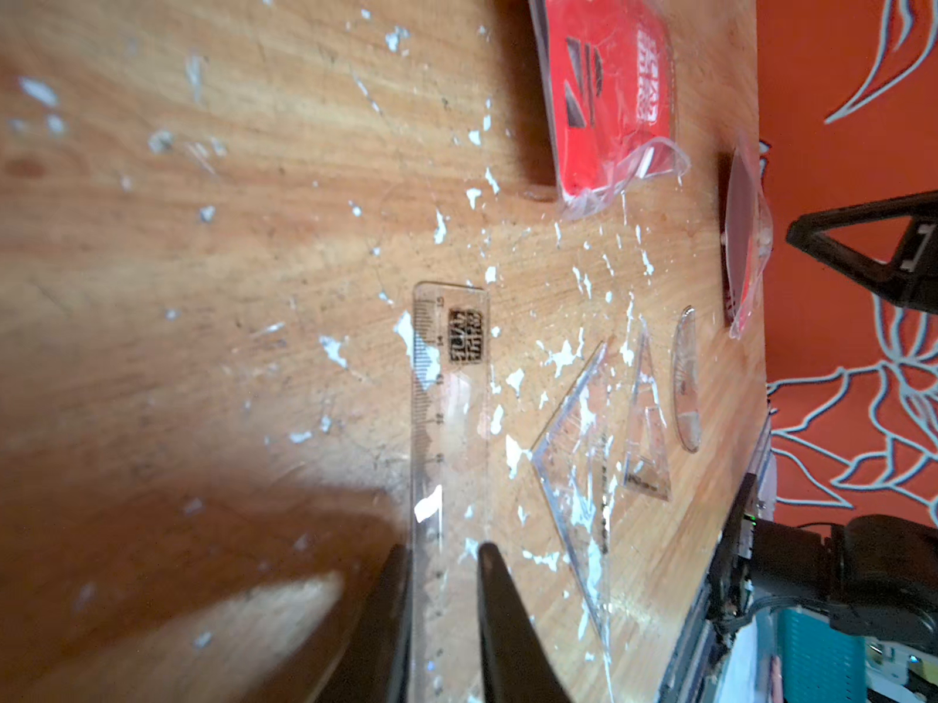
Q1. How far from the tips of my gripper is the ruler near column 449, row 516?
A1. 0.017 m

